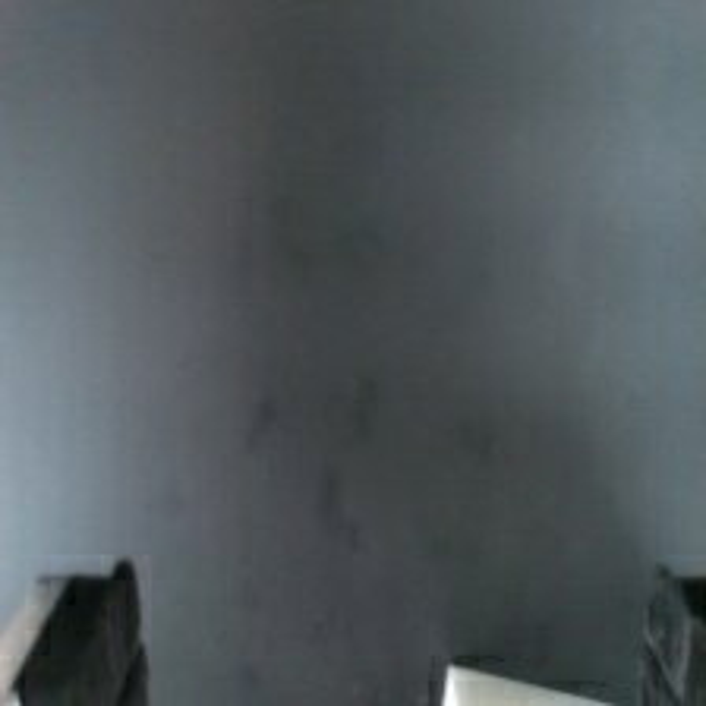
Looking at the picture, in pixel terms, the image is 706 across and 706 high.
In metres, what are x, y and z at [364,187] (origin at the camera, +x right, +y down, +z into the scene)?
(0.002, -0.031, 0.170)

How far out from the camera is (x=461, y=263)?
0.17 meters

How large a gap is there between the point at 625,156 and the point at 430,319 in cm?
7.2

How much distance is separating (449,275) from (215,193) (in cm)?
8.2

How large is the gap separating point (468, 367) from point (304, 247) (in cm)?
6.4

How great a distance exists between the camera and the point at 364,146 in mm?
168

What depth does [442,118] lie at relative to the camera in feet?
0.54

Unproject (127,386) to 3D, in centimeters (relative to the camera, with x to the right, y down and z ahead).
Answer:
(-8.4, 0.8, 18.2)

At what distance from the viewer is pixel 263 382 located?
18.2 cm

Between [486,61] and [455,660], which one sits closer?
[486,61]

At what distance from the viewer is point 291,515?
19.2 cm

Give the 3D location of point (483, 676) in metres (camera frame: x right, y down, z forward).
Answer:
(0.052, 0.076, 0.206)

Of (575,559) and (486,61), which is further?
(575,559)

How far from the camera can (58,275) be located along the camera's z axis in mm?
175

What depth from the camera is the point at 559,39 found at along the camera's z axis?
0.16 metres

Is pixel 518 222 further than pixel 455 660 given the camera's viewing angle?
No

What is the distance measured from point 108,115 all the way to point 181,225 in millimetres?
30

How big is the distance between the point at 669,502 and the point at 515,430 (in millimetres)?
63

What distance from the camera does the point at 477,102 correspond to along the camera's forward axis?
0.542 feet

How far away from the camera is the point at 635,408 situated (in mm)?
185

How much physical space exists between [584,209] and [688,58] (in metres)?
0.04
